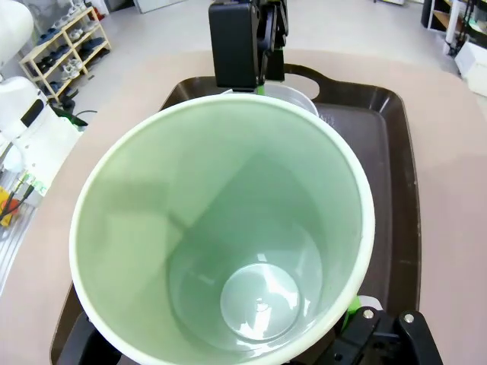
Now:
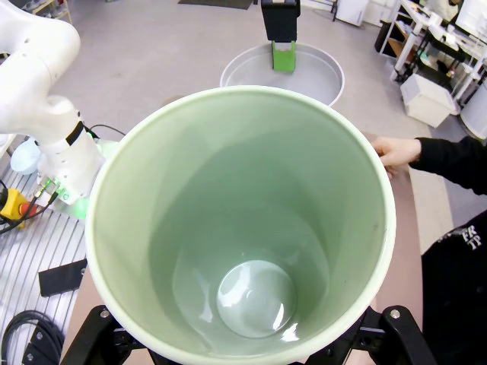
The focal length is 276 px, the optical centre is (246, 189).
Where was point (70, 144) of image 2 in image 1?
[27, 125]
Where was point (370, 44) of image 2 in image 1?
[417, 21]
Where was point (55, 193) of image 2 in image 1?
[31, 186]
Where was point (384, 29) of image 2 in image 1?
[427, 2]
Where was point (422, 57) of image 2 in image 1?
[471, 23]
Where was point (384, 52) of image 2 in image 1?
[432, 26]
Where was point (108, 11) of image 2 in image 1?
[143, 22]
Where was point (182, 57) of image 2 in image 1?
hidden
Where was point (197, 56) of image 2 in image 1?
hidden
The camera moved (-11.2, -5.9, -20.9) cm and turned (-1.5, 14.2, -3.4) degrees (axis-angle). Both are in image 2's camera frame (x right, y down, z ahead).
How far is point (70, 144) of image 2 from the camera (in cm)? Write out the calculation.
In image 1: (27, 125)
Lens distortion: too large to triangulate
Estimated depth ≈ 47.8 cm
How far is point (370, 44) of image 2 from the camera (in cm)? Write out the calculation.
In image 1: (417, 21)
Lens distortion: too large to triangulate
Estimated depth ≈ 266.5 cm
